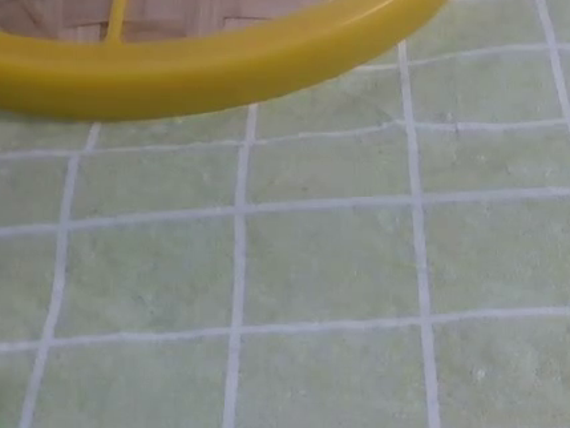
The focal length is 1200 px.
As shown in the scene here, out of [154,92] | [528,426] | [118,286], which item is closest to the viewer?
[528,426]

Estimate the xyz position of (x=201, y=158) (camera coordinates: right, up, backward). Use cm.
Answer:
(-2.4, 1.6, -35.9)

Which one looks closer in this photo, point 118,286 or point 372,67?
point 118,286

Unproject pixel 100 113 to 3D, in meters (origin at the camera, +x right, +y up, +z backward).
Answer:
(-0.057, 0.031, -0.381)

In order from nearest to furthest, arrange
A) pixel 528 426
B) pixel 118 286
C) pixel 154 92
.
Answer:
pixel 528 426
pixel 118 286
pixel 154 92

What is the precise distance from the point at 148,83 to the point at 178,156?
0.028m

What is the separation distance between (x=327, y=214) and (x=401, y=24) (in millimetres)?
92

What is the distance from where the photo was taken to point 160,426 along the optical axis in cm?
28.5

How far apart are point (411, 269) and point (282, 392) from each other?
0.052 m

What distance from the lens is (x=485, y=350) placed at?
29.1 cm

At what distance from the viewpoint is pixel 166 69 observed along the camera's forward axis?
0.374 metres

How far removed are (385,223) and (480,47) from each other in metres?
0.093

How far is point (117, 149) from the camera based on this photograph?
1.213 ft

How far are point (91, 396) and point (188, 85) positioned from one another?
117 millimetres

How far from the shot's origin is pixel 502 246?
1.047 feet

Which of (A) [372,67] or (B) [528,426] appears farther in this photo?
(A) [372,67]

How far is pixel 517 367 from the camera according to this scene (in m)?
0.286

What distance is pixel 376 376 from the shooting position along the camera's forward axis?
0.289 meters

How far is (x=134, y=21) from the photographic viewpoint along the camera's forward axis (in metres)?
0.388

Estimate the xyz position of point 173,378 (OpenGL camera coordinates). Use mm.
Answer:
(-27, -40, -296)

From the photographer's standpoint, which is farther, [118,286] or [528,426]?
[118,286]

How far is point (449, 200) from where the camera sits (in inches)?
13.22

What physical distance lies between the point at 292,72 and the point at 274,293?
0.092m
